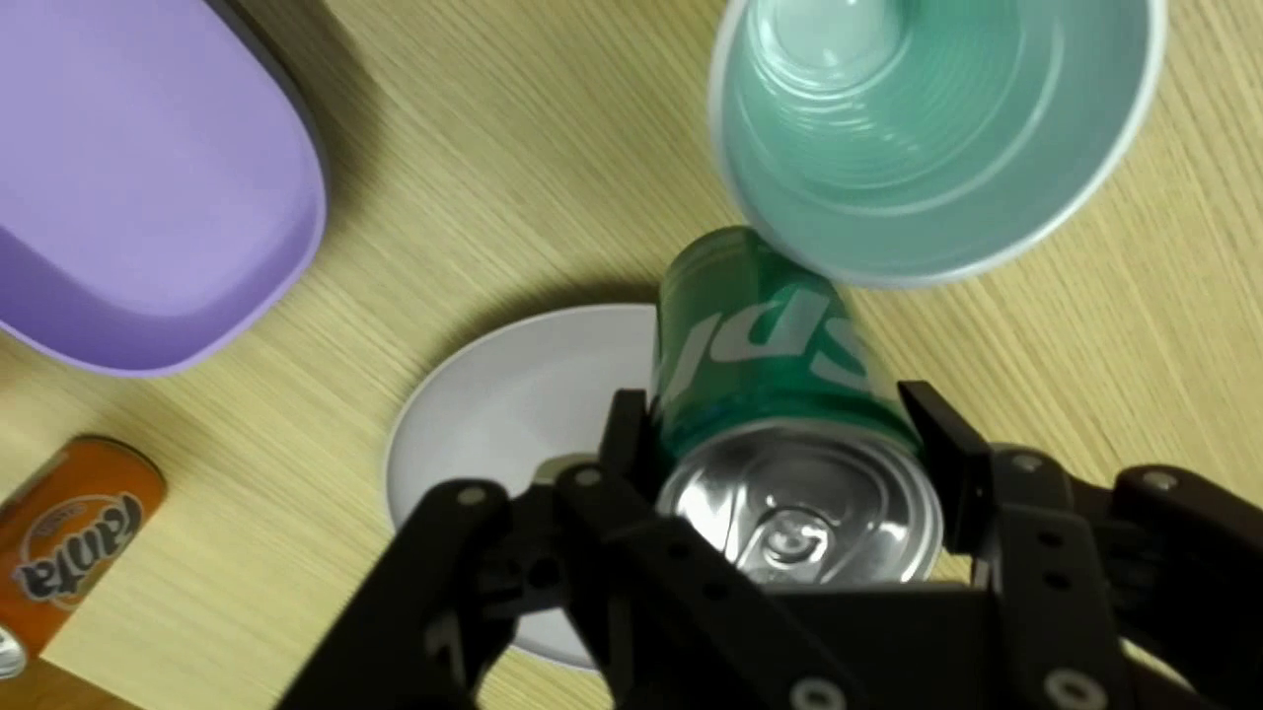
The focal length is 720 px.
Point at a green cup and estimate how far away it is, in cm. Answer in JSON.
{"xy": [928, 121], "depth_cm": 22.0}
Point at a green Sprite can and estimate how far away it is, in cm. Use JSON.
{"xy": [800, 489], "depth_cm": 13.1}
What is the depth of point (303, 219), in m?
0.301
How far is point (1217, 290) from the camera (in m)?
0.302
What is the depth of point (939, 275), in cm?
17.6
